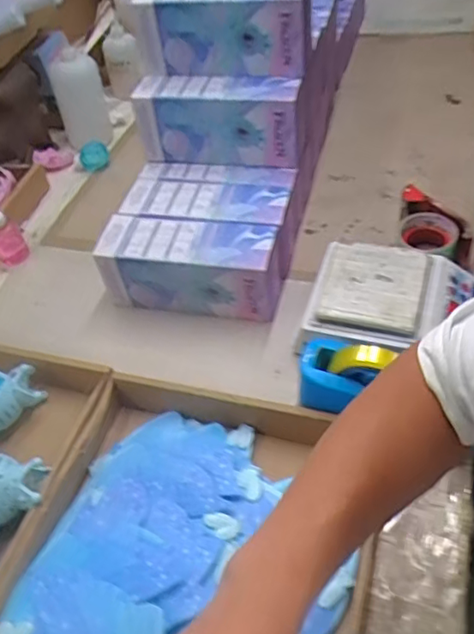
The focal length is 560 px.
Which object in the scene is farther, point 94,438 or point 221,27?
point 221,27

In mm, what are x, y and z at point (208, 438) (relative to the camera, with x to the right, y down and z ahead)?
(-34, 146, 674)

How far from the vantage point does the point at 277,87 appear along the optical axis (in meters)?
0.820

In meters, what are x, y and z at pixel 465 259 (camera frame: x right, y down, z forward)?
(0.336, -0.085, 0.834)

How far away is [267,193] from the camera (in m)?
0.846

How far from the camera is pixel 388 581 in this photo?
0.568 m

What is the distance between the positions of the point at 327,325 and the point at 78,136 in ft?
2.591

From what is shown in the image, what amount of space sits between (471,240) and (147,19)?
57.6 cm

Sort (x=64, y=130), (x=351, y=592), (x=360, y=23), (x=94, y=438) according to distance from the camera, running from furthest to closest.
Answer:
(x=360, y=23) > (x=64, y=130) > (x=94, y=438) > (x=351, y=592)

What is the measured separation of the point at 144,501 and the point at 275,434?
172 mm

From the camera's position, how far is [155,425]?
0.708m

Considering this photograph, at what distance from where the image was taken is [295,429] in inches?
26.23

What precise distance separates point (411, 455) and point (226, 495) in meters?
0.308

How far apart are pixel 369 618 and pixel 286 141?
2.084 ft

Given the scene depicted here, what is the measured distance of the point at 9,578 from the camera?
0.578m

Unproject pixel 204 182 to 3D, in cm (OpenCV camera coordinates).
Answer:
(-5.1, -21.1, 88.6)

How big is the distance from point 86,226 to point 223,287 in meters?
0.549

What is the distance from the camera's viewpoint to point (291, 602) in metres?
0.304

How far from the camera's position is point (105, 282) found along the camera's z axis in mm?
846

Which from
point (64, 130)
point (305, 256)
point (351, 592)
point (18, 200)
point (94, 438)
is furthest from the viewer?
point (64, 130)

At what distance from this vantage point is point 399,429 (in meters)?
0.347

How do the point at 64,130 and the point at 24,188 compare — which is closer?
the point at 24,188
